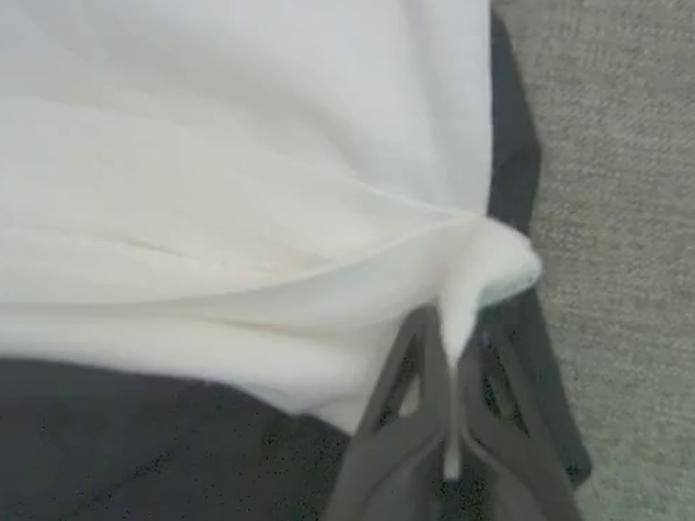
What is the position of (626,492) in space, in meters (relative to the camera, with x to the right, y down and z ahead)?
(0.046, 0.039, 0.109)

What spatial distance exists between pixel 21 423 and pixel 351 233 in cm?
7.4

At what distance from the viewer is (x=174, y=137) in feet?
0.443

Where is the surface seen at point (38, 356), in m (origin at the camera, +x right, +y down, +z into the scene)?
(-0.058, 0.018, 0.135)

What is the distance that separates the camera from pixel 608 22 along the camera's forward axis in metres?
0.111

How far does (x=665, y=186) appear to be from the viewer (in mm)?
108

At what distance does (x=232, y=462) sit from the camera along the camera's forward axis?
129 mm

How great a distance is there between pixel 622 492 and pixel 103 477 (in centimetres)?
9.5

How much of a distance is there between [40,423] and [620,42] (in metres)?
0.126

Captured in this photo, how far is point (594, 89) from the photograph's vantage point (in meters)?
0.112

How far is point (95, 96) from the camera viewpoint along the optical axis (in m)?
0.140

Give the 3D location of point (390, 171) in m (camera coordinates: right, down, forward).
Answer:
(0.008, -0.016, 0.120)

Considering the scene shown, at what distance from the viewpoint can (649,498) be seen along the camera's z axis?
10.7cm

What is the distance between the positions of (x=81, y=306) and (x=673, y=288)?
0.348 feet

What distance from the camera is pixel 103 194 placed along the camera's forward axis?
0.137 meters

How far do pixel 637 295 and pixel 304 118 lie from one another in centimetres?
6.6

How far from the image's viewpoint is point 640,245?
109 mm
